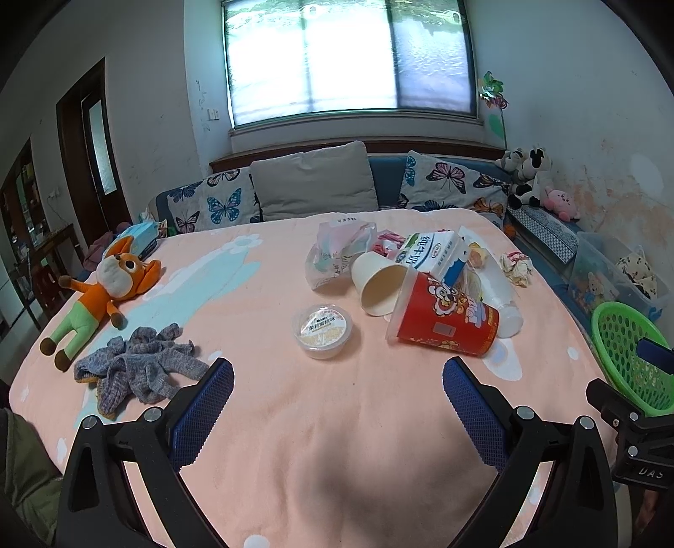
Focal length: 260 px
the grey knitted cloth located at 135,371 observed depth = 227 mm
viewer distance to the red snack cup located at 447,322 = 239 mm
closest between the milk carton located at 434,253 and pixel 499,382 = pixel 499,382
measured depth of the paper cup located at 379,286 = 332 mm
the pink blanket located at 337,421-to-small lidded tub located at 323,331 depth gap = 60 mm
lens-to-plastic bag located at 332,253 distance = 327 mm
